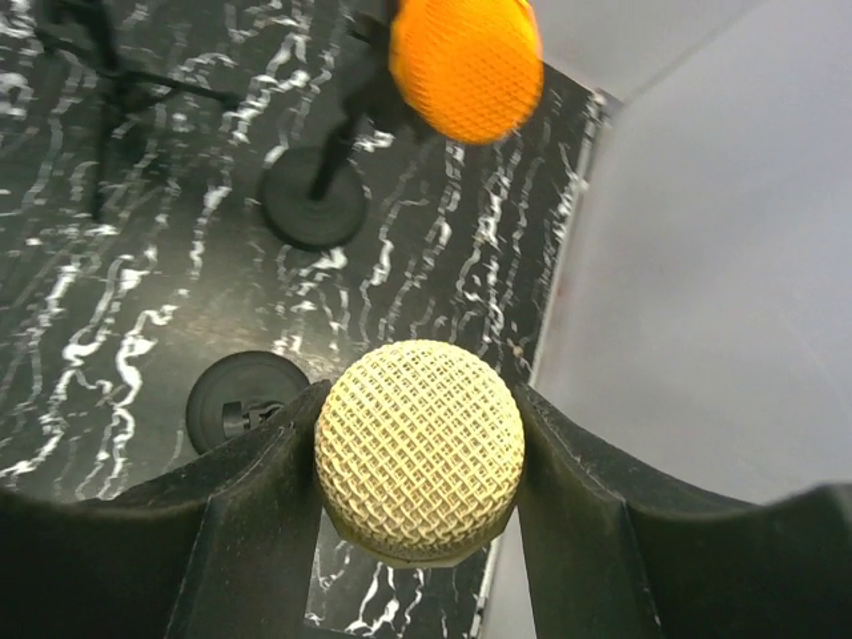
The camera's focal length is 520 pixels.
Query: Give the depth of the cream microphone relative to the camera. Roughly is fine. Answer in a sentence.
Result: The distance from the camera to the cream microphone is 4 inches.
